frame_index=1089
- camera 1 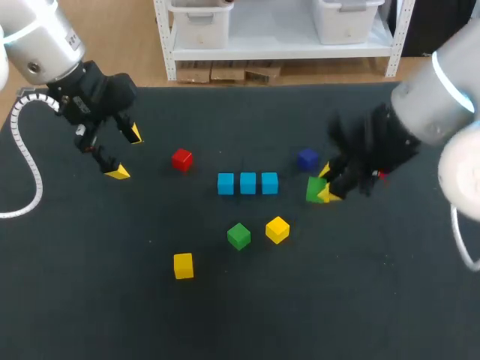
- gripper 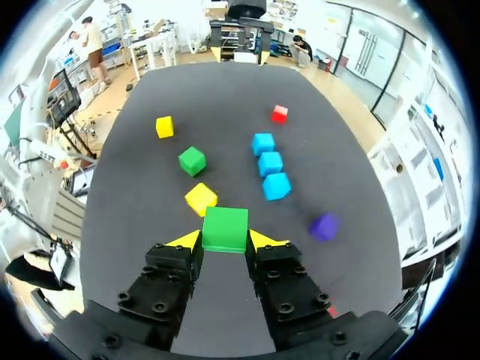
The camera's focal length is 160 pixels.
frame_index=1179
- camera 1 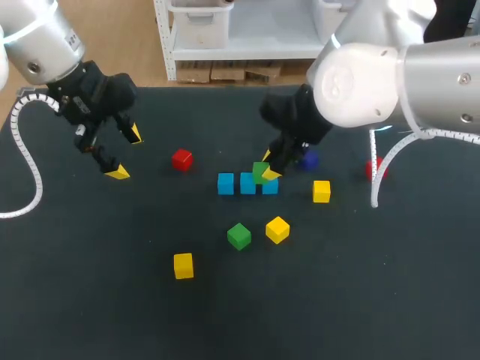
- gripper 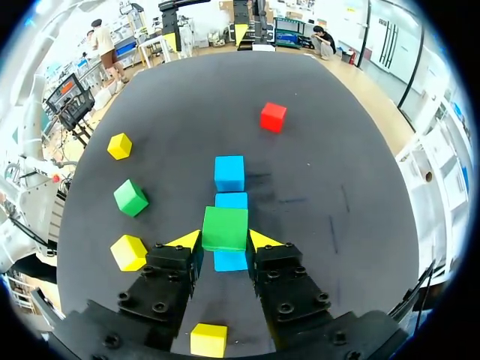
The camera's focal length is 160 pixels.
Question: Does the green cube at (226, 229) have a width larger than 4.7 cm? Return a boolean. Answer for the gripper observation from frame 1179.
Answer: false

